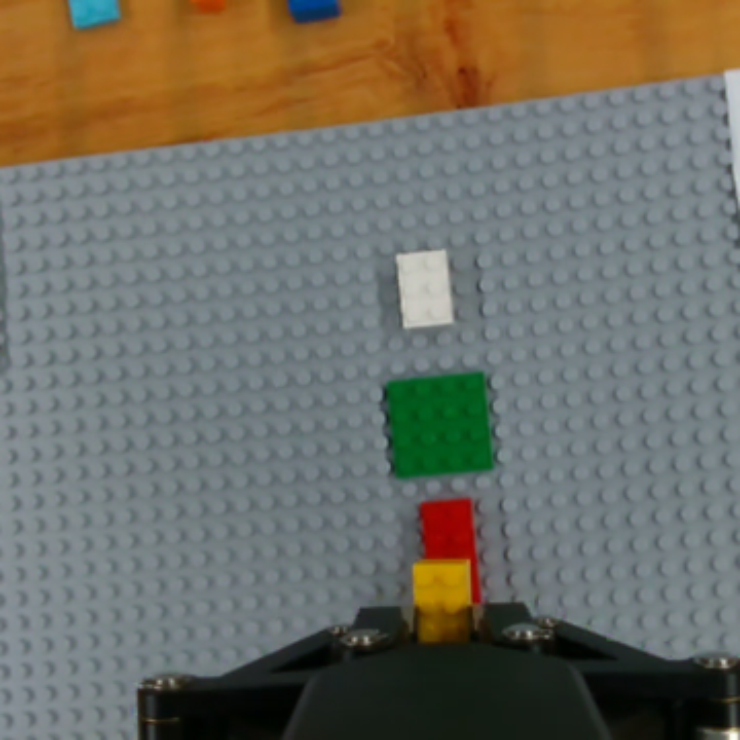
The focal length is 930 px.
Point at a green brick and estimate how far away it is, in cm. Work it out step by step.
Position in the image: (438, 424)
Endpoints: (391, 430), (488, 421)
Size in the image = sqrt((488 - 391)**2 + (430 - 421)**2) = 97 px
Actual size ~ 3.1 cm
Depth = focal length * actual size / size in the image = 930 * 3.1 / 97 = 29.7 cm
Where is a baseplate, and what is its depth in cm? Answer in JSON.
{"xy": [120, 512], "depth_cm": 30.7}
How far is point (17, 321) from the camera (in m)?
0.317
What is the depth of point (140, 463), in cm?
30.7
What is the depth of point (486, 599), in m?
0.298
